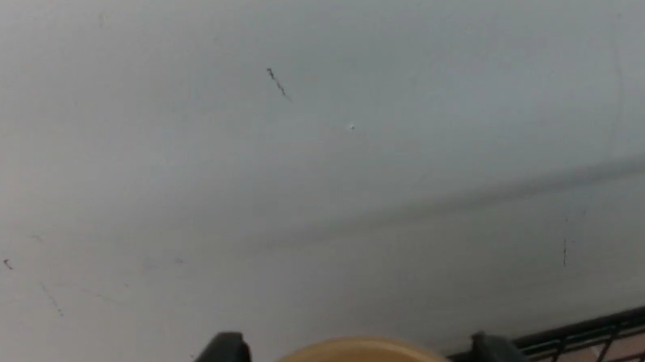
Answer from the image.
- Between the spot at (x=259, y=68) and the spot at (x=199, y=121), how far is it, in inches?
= 1.0
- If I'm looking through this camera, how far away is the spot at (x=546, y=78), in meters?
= 0.247
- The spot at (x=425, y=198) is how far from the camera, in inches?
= 11.3
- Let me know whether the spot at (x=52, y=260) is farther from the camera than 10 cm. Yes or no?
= Yes
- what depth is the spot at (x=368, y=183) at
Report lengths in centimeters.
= 27.1
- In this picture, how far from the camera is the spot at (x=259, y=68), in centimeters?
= 21.5
